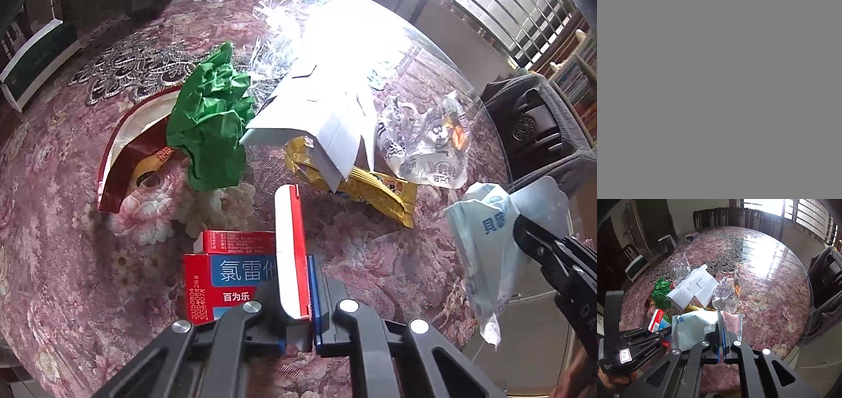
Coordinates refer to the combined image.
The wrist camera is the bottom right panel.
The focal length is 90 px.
Q: How far is the spot at (738, 346) from me, looking through this camera?
(a) 0.179 meters
(b) 0.115 meters
(c) 0.048 meters
(d) 0.074 meters
A: (d)
Q: How far is the spot at (770, 316) from me, looking through this camera?
(a) 0.147 meters
(b) 0.210 meters
A: (b)
Q: How far is the spot at (763, 337) from me, looking through this camera?
(a) 0.185 meters
(b) 0.101 meters
A: (a)
Q: How far is the spot at (774, 304) from me, looking through this camera?
(a) 0.225 meters
(b) 0.494 meters
A: (a)
Q: How far is the table at (773, 284) from me, looking through this camera?
(a) 0.114 meters
(b) 0.075 meters
(c) 0.261 meters
(d) 0.172 meters
A: (c)
Q: How far is the dark cup at (666, 243) from me, looking through this camera?
(a) 0.552 meters
(b) 0.371 meters
A: (b)
Q: Quick one: depth of the small box at (692, 236)?
(a) 0.243 meters
(b) 0.497 meters
(c) 1.014 meters
A: (b)
Q: Distance between the small box at (692, 236) and the spot at (770, 316) please
(a) 0.376 meters
(b) 0.630 meters
A: (b)
